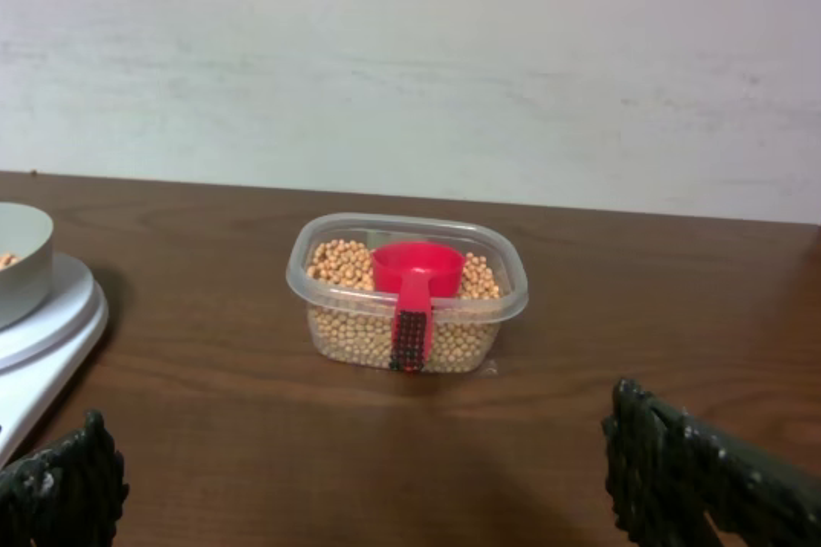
Are my finger tips less than 39 centimetres off from the scoop?
Yes.
